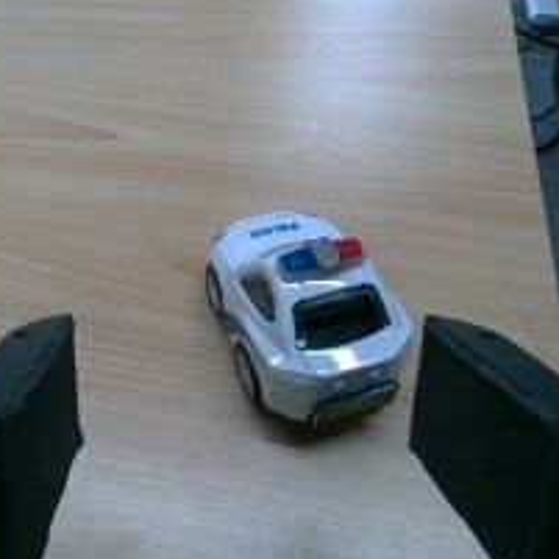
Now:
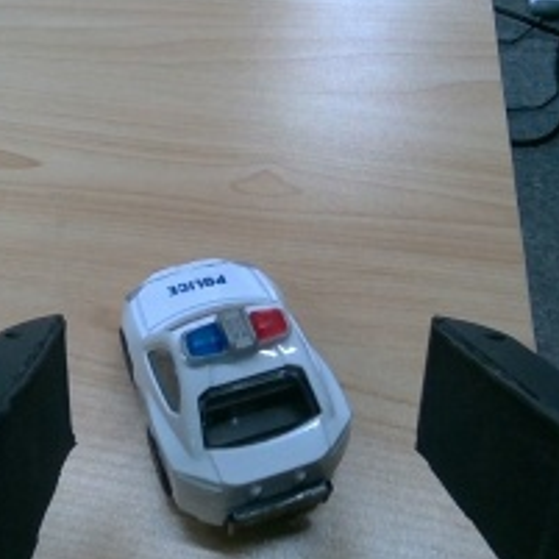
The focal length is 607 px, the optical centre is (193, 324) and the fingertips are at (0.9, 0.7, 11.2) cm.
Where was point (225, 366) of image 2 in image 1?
[314, 282]
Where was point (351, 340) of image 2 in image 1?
[399, 284]
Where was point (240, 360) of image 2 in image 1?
[326, 277]
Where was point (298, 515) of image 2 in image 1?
[368, 416]
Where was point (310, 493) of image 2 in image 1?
[381, 390]
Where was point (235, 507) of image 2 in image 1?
[319, 400]
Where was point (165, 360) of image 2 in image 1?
[259, 282]
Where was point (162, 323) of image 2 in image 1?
[251, 257]
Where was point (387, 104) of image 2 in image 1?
[421, 90]
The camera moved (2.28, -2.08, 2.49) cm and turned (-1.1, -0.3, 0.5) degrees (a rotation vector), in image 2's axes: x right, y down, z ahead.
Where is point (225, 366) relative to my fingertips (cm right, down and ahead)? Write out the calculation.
Same point in image 1: (314, 282)
Lens distortion: small
With the camera's turn undone = (314, 282) rotated by (1.1, 0.3, -0.5) degrees = (317, 269)
Parallax in y = 269 - 366 = -97 px
Pixels from centre = 269 - 324 = -55 px
Depth = (focal length × move down - pixels from centre × move ahead) / parallax = (607 × (-2.08) - (-55) × 2.49) / (-97) = (-1262.56 - (-136.95)) / (-97) = -1125.61 / (-97) = 11.6 cm
Right of the camera = (x - centre x) × depth / focal length = (225 - 193) × 11.6 / 607 = 0.6 cm
Down from the camera = (y - centre y) × depth / focal length = (366 - 324) × 11.6 / 607 = 0.8 cm
From the fingertips = (right, down, depth) - fingertips = (0.6, 0.8, 11.6) - (0.9, 0.7, 11.2) = (-0.3, 0.1, 0.4) cm
Between the fingers? yes
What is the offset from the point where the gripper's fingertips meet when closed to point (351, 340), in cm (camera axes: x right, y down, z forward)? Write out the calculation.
Same point in image 1: (399, 284)
Lens distortion: small
With the camera's turn undone = (399, 284) rotated by (1.1, 0.3, -0.5) degrees = (402, 270)
Parallax in y = 270 - 340 = -70 px
Pixels from centre = 270 - 324 = -54 px
Depth = (focal length × move down - pixels from centre × move ahead) / parallax = (607 × (-2.08) - (-54) × 2.49) / (-70) = (-1262.56 - (-134.46)) / (-70) = -1128.1 / (-70) = 16.1 cm
Right of the camera = (x - centre x) × depth / focal length = (351 - 193) × 16.1 / 607 = 4.2 cm
Down from the camera = (y - centre y) × depth / focal length = (340 - 324) × 16.1 / 607 = 0.4 cm
From the fingertips = (right, down, depth) - fingertips = (4.2, 0.4, 16.1) - (0.9, 0.7, 11.2) = (3.3, -0.3, 4.9) cm
Between the fingers? no
